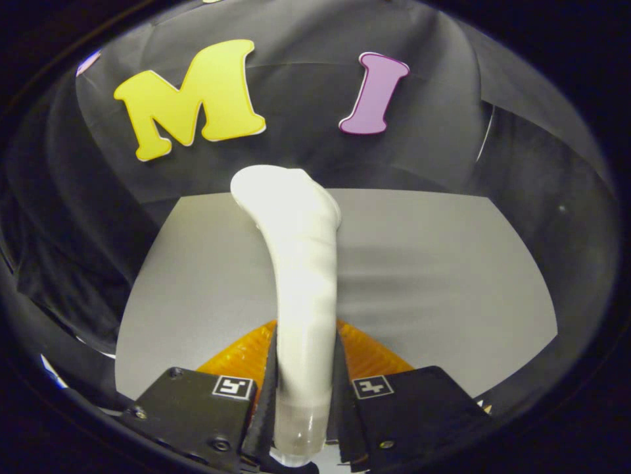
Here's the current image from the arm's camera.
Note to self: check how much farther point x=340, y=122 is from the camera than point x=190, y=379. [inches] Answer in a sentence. Point x=340, y=122 sits deeper in the scene than point x=190, y=379, by 16 inches.
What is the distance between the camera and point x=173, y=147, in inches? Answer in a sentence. From the viewpoint of this photo, point x=173, y=147 is 16 inches away.
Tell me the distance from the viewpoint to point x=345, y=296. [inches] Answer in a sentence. From the viewpoint of this photo, point x=345, y=296 is 6 inches away.
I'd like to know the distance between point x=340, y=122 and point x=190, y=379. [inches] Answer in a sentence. distance from point x=340, y=122 to point x=190, y=379 is roughly 23 inches
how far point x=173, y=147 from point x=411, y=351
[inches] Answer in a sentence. The real-world distance between point x=173, y=147 and point x=411, y=351 is approximately 25 inches.
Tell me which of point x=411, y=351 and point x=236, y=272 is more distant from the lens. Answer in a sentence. Out of point x=411, y=351 and point x=236, y=272, the one further from the camera is point x=236, y=272.
